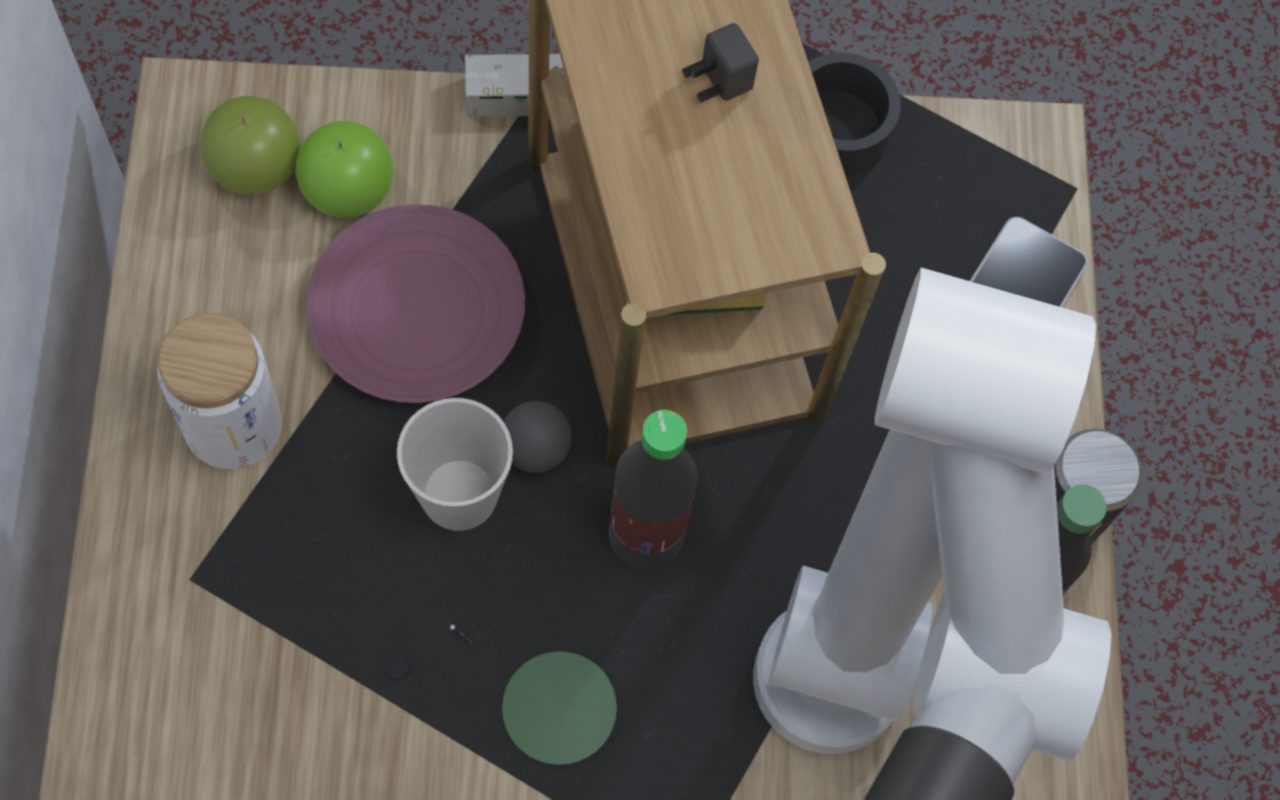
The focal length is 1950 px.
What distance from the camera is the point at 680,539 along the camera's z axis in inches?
59.51

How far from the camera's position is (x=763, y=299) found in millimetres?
1450

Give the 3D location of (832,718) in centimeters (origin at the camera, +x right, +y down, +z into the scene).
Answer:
(14.5, 24.0, 147.2)

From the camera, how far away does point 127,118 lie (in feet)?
8.04

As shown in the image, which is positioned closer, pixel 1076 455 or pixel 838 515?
pixel 1076 455

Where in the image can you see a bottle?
(653, 494)

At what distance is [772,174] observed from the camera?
4.450 ft

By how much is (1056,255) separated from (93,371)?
89.0 centimetres

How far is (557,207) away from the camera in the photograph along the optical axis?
164.4cm

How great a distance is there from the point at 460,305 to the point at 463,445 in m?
0.14

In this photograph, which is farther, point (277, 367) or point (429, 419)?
point (277, 367)

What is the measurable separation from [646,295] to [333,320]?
0.38m

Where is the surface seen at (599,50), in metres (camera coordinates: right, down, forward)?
(-0.029, -0.248, 1.386)

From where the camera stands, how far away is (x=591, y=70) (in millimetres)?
1379

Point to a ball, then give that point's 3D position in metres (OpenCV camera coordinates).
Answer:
(538,436), at (-0.079, 0.028, 1.521)

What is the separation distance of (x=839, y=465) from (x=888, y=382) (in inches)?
20.85

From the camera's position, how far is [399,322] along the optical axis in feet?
5.27

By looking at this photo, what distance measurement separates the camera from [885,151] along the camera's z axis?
1.69 m

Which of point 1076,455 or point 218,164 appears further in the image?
point 218,164
